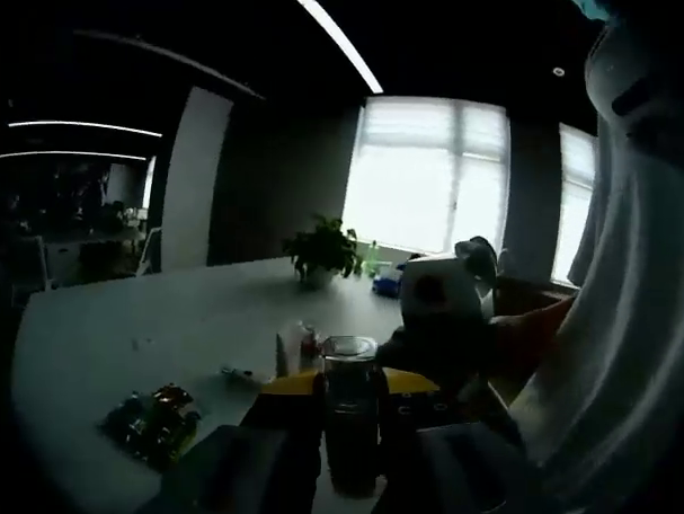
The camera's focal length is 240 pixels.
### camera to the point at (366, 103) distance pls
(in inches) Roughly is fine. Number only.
100

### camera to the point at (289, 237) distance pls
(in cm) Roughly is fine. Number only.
301

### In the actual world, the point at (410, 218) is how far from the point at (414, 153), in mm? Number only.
728

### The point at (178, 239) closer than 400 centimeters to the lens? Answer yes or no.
yes

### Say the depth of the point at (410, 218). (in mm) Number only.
2458

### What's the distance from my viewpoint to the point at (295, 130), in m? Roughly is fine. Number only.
2.90

